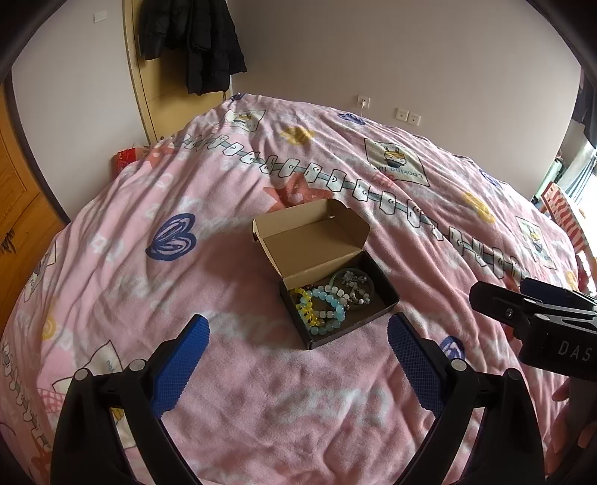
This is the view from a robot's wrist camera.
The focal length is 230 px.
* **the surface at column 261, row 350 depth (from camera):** 12in
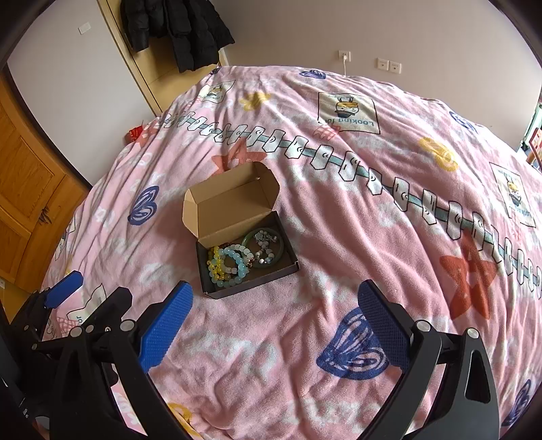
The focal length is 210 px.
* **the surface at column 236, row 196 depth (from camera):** 16in
